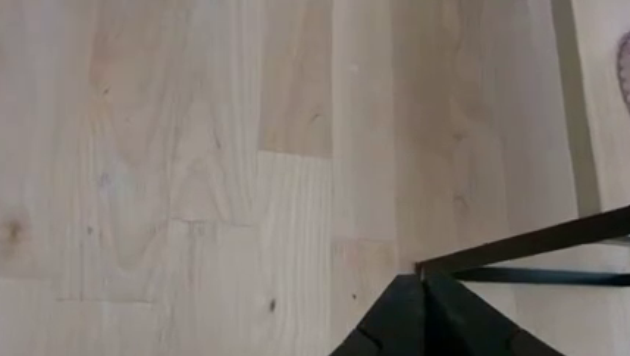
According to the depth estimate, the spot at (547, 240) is 20.1cm from the camera.
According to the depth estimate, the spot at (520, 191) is 36.1cm from the camera.
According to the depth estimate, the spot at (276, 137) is 30.7cm from the camera.
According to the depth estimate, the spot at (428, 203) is 32.9cm from the camera.
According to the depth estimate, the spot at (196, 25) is 31.3cm from the camera.
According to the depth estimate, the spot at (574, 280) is 34.6cm from the camera.
